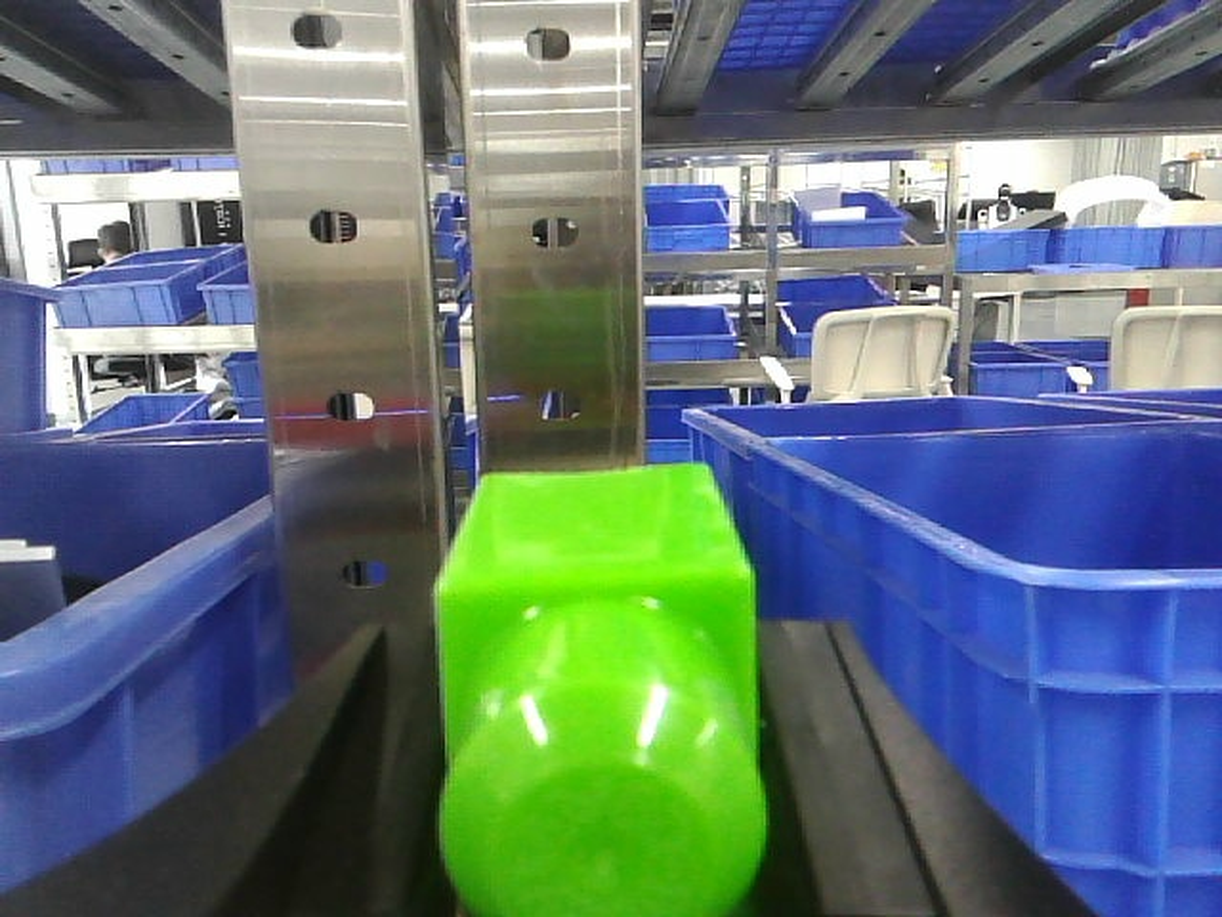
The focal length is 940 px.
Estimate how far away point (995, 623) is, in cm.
28.7
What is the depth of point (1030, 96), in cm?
104.1
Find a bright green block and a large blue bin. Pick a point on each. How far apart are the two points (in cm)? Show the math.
Bright green block: at (596, 593), depth ≈ 9.2 cm
Large blue bin: at (1024, 577), depth ≈ 25.9 cm
Difference across the image ≈ 12.0 cm
Depth difference = 25.9 - 9.2 = 16.7 cm
Distance = √(difference across the image² + depth difference²) = √(12.0² + 16.7²) = 20.6 cm
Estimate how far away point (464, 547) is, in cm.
10.1
